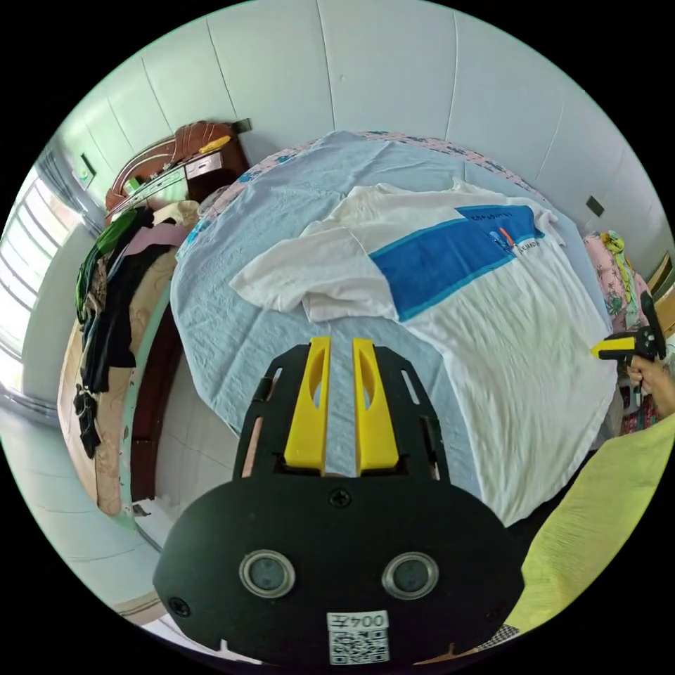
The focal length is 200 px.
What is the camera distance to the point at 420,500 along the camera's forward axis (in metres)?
0.044

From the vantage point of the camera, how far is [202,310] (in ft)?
1.126

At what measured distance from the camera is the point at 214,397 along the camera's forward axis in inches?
11.14

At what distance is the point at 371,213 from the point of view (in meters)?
0.395

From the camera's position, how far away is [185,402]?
3.849 feet

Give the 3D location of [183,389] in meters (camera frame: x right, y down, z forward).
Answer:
(-1.203, 0.338, 1.204)

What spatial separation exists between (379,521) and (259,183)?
0.724 meters

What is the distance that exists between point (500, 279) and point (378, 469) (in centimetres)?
44.4

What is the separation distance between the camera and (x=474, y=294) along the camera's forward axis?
12.12 inches

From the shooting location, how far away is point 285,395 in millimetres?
81

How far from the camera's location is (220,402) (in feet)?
0.918

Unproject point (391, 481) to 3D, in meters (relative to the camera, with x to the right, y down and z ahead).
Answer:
(0.015, 0.041, 0.050)

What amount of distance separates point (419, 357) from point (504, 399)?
16.2 cm

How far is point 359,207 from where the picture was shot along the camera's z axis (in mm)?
399

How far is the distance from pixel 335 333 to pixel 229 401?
201mm

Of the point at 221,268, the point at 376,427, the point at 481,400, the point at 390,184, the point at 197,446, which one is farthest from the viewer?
the point at 197,446

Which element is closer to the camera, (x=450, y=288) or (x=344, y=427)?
(x=344, y=427)

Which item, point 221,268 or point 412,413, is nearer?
point 412,413

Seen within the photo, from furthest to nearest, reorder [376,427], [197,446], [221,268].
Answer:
[197,446] → [221,268] → [376,427]

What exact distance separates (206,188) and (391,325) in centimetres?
164.7

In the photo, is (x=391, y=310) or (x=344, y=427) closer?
(x=344, y=427)

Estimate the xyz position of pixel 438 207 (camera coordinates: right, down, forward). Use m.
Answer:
(0.243, -0.343, 0.390)

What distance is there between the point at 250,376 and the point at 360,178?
59.5cm
